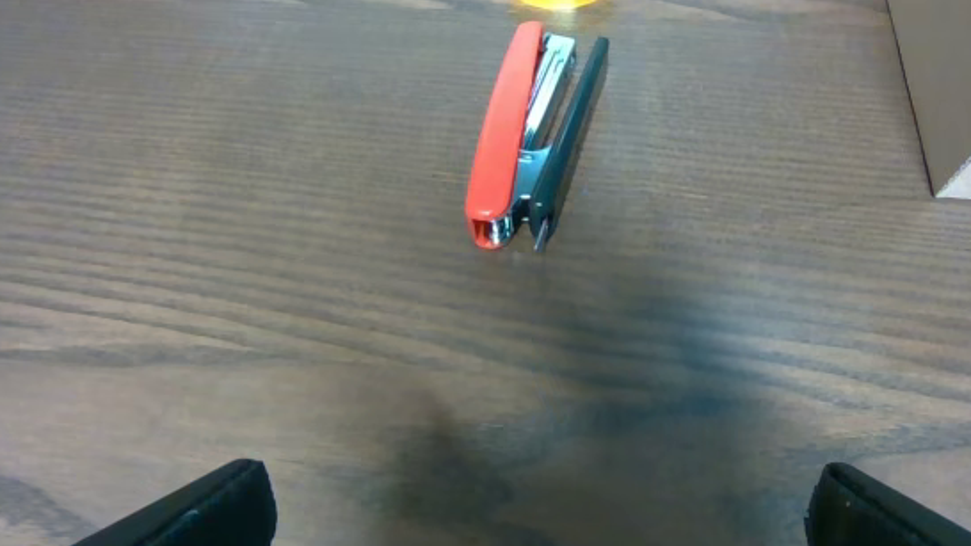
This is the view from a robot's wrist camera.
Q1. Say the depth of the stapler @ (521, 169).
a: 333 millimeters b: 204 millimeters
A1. b

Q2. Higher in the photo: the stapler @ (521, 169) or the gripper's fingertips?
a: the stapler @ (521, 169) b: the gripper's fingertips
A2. a

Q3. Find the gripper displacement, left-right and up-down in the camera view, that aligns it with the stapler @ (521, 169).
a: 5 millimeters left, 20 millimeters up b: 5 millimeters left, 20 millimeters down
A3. a

